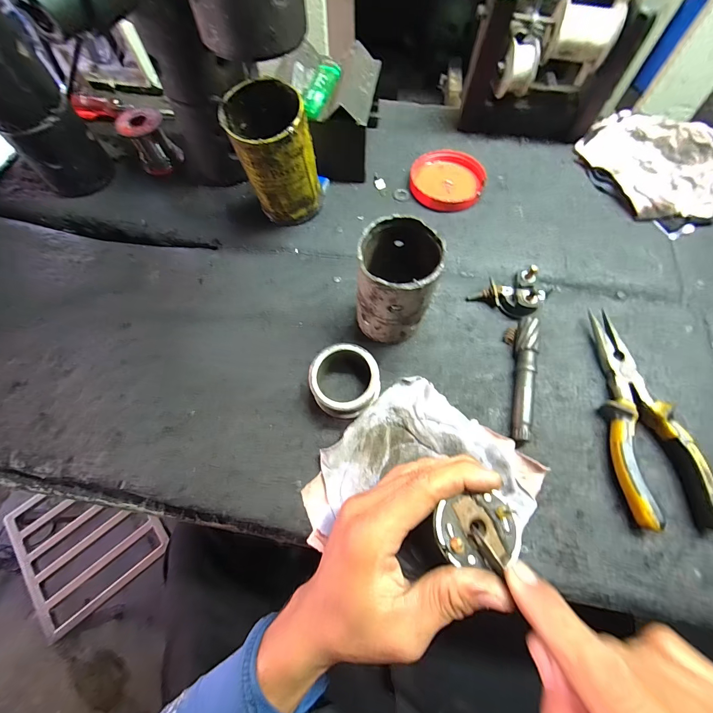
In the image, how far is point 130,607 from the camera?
93.3 cm

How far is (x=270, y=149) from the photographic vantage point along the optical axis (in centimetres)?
29.1

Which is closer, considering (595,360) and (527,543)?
(527,543)

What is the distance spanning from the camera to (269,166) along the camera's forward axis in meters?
0.311

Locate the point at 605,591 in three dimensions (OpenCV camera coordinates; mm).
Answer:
(187, 177, 247)

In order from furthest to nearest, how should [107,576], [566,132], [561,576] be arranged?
[107,576], [566,132], [561,576]

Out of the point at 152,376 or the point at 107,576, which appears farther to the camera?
the point at 107,576

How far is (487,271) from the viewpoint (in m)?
0.367

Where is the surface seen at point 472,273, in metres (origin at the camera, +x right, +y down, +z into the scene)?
(0.130, -0.092, 0.367)

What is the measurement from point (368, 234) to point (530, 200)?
277 millimetres

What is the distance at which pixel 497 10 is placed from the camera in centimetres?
33.7

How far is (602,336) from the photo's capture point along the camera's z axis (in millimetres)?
319

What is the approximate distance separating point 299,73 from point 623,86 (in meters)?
0.872

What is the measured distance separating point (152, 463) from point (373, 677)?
0.353 m

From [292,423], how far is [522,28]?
0.485 m

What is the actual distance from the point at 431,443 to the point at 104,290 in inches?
15.27

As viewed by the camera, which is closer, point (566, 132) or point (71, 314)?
point (71, 314)

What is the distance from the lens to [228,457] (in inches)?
11.72

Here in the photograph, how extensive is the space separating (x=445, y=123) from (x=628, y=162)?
0.234 meters

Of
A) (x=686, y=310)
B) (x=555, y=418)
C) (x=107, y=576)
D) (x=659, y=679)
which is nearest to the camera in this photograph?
(x=659, y=679)

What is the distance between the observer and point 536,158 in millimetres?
439

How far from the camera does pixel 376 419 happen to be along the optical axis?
0.986 feet

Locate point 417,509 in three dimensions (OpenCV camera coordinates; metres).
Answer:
(0.035, 0.089, 0.191)
